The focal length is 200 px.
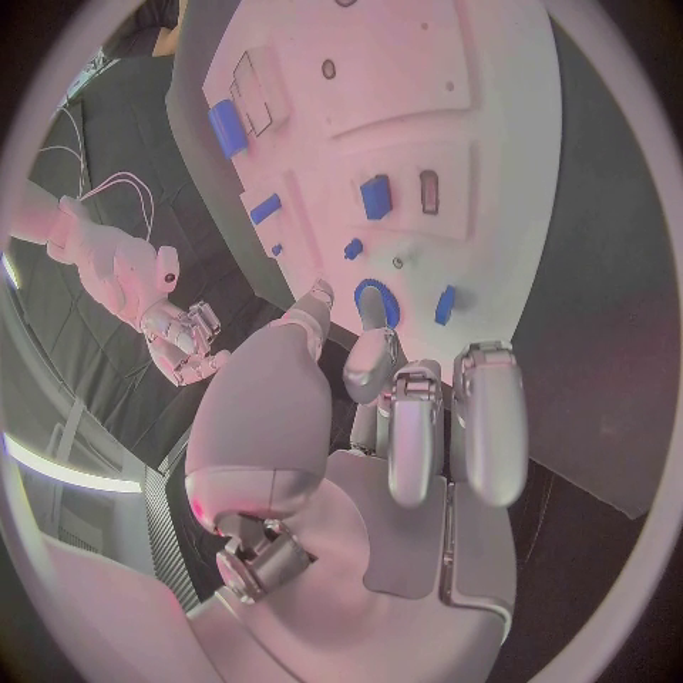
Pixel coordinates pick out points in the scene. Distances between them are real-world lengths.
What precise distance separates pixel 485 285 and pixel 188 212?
1.193 metres

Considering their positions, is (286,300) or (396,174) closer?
(396,174)

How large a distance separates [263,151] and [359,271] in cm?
17.3

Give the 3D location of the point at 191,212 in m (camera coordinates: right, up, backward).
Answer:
(-0.792, 0.550, -0.719)

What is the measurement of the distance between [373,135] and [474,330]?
0.155 metres

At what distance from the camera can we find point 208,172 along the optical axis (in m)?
0.313

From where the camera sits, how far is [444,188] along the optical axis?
0.095m

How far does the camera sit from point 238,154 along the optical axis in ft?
0.695

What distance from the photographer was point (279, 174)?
0.583 ft

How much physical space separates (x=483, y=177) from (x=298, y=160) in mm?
170

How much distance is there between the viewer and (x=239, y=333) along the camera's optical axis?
123.5cm

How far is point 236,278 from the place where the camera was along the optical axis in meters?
1.103

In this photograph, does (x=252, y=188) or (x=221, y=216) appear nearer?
(x=252, y=188)

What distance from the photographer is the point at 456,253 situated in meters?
0.125

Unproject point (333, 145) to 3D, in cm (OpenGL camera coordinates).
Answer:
(-0.9, 13.4, -12.9)

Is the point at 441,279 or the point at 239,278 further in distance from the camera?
the point at 239,278

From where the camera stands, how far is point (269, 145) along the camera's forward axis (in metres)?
0.168
